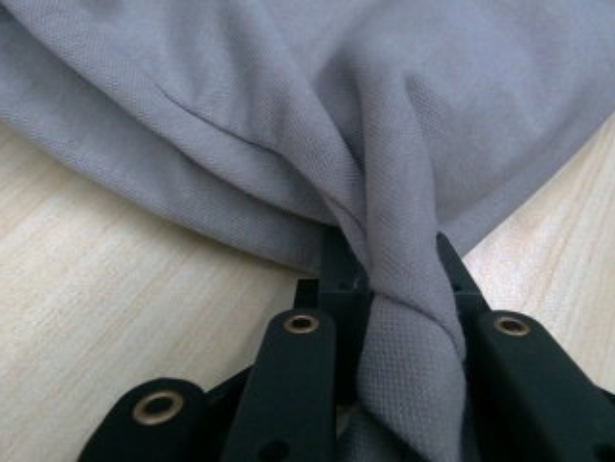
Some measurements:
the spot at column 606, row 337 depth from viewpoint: 4 inches
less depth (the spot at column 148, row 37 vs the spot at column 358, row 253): the spot at column 358, row 253
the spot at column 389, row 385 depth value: 3 inches
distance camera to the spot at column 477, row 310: 3 inches
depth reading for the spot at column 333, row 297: 3 inches
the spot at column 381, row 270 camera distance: 3 inches
